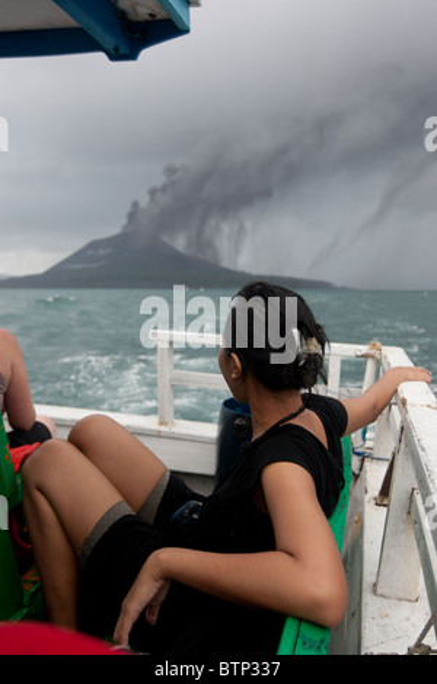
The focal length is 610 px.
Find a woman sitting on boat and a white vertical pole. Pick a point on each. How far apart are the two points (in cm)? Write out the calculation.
Woman sitting on boat: pixel (220, 536), depth ≈ 124.7 cm
White vertical pole: pixel (399, 536), depth ≈ 136.9 cm
Offset across the image ≈ 40.6 cm
Depth offset = 136.9 − 124.7 = 12.2 cm
Total distance = √(offset across the image² + depth offset²) = √(40.6² + 12.2²) = 42.4 cm
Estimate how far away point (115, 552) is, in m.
1.328
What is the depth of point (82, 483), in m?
1.406
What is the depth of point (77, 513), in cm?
137.9
